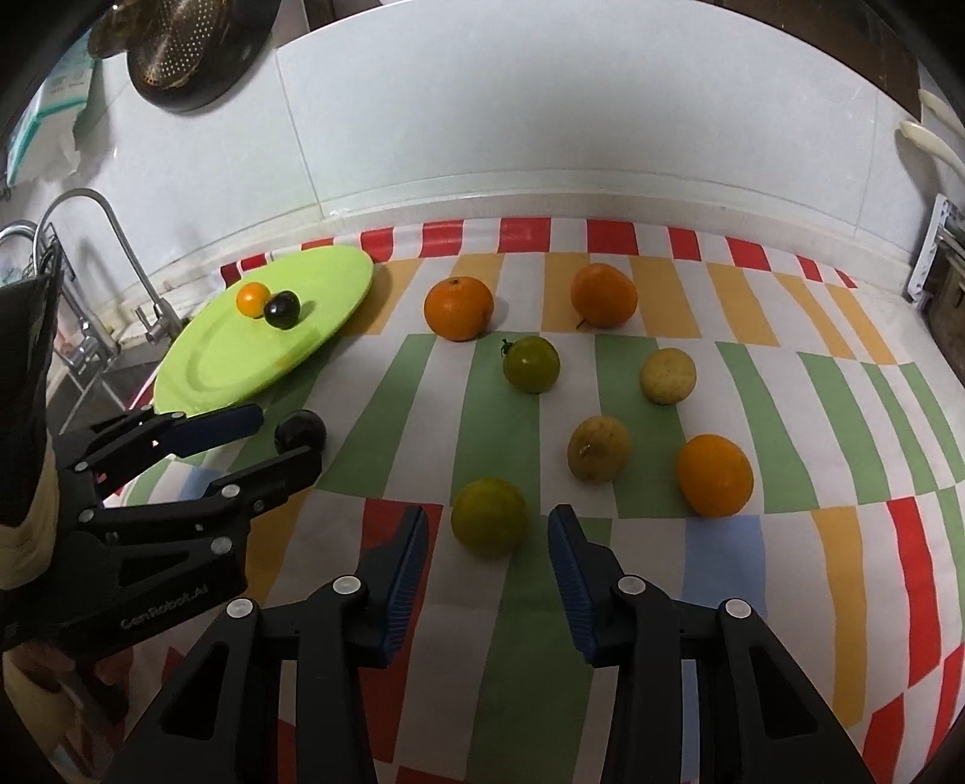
Before the grasp: does the yellow-green fruit @ (489,516) fit within a 0.016 metres grip aperture?
a) No
b) Yes
Answer: a
Report the depth value at the striped cloth @ (784,423).
a) 0.087 metres
b) 0.153 metres
c) 0.050 metres
Answer: b
Between the yellow-green fruit @ (489,516) and the striped cloth @ (784,423), how far is it?
a) 0.538 metres
b) 0.164 metres
c) 0.298 metres
d) 0.091 metres
Answer: b
Distance of the yellow-green fruit @ (489,516) from the lens?
a) 0.070 metres
b) 0.126 metres
Answer: b
